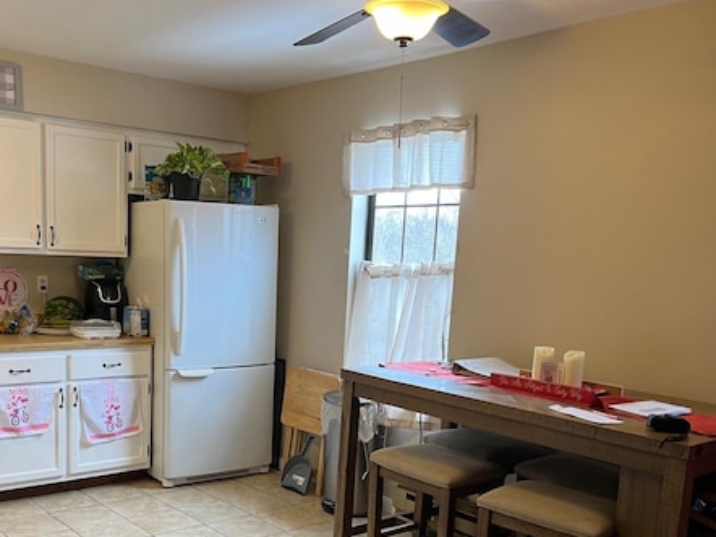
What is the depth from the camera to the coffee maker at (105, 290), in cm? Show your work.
Opposite edges: (102, 259), (102, 319)
True size parallel to the image plane ~ 36.4 cm
Apparent size = 319 - 259 = 60 px
Focal length ~ 790 px
Distance = focal length * true size / apparent size = 790 * 36.4 / 60 = 479.3 cm
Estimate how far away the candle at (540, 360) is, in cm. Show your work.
Opposite edges: (544, 345), (540, 379)
True size parallel to the image plane ~ 13.3 cm
Apparent size = sqrt((544 - 540)**2 + (379 - 345)**2) = 34 px
Distance = focal length * true size / apparent size = 790 * 13.3 / 34 = 309.0 cm
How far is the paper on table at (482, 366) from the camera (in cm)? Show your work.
Opposite edges: (453, 367), (518, 367)
True size parallel to the image plane ~ 27.8 cm
Apparent size = 518 - 453 = 65 px
Distance = focal length * true size / apparent size = 790 * 27.8 / 65 = 337.9 cm
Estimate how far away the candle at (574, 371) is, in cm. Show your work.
Opposite edges: (574, 350), (571, 386)
True size parallel to the image plane ~ 13.6 cm
Apparent size = sqrt((574 - 571)**2 + (386 - 350)**2) = 36 px
Distance = focal length * true size / apparent size = 790 * 13.6 / 36 = 298.4 cm
